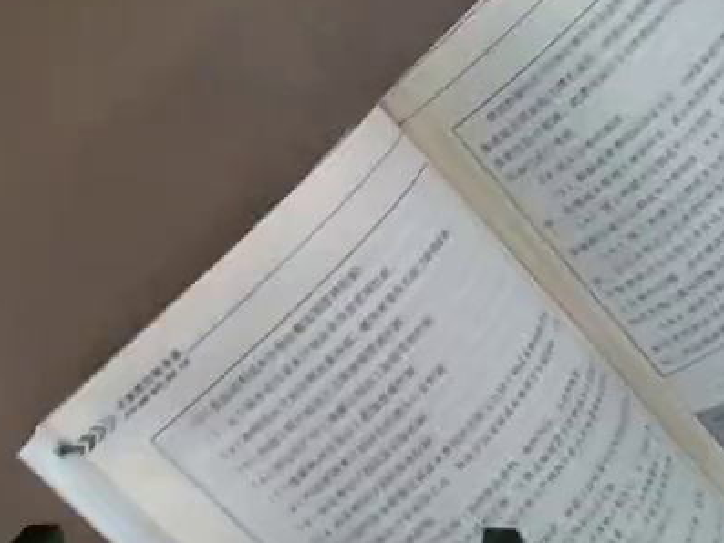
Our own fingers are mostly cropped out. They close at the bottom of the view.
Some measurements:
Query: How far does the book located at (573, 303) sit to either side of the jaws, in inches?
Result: Right by 3.8 in.
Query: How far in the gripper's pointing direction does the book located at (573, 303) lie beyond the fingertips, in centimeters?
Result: 9.7 cm.
